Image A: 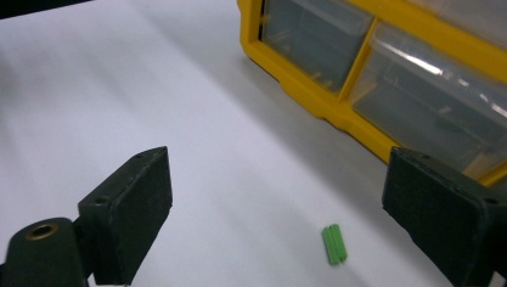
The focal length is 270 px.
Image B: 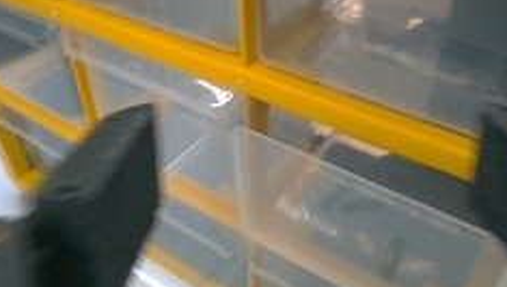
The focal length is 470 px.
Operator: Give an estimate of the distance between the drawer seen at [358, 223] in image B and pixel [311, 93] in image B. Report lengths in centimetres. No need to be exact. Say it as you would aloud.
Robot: Six centimetres.
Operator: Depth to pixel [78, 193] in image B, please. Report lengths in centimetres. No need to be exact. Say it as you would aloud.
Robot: Seven centimetres.
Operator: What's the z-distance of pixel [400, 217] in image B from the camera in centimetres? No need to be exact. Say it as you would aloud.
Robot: Seventeen centimetres.
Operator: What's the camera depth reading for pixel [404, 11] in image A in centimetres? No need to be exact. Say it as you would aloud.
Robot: Sixteen centimetres.
